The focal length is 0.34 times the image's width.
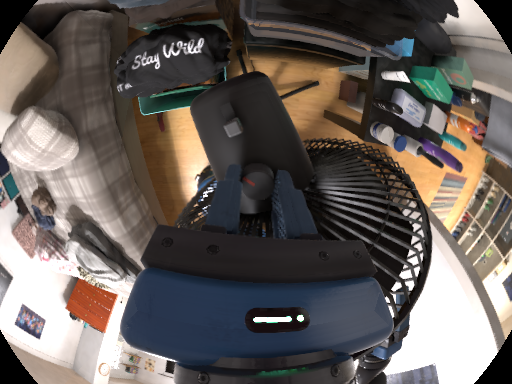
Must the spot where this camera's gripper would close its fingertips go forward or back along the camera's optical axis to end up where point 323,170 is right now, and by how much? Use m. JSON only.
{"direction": "forward", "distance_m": 0.052}

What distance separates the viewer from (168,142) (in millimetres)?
988

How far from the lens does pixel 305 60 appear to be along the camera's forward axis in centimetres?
62.0

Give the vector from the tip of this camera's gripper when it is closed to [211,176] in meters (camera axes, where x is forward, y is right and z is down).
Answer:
(0.703, -0.224, -0.068)

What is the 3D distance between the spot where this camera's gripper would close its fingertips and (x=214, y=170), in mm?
57

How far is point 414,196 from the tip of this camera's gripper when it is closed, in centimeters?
22.6

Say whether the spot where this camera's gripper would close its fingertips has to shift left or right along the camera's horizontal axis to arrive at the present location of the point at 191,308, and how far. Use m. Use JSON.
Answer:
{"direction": "left", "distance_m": 0.019}

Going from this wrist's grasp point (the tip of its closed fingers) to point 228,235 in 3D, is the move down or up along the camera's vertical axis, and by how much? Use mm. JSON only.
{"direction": "down", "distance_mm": 27}

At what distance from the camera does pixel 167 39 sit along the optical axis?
1.003 ft

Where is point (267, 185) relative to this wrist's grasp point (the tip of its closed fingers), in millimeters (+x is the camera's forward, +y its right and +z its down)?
(-8, 9, 4)

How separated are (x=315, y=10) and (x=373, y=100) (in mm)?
379

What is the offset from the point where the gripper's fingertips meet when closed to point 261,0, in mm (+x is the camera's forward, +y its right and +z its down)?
(42, 10, -368)

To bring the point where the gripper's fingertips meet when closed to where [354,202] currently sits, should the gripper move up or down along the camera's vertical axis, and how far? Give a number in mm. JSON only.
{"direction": "down", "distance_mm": 20}

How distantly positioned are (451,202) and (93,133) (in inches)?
140.98

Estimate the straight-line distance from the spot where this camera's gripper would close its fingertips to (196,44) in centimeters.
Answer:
47.2

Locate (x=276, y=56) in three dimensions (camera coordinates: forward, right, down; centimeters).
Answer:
(61.2, 9.1, -60.1)

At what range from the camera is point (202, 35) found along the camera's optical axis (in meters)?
0.330

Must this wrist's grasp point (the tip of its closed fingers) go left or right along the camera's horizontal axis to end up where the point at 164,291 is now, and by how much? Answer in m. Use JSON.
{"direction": "left", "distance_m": 0.028}

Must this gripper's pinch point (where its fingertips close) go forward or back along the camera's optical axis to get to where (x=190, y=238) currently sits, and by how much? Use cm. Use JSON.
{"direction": "back", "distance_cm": 9.2}

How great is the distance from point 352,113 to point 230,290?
116.2cm
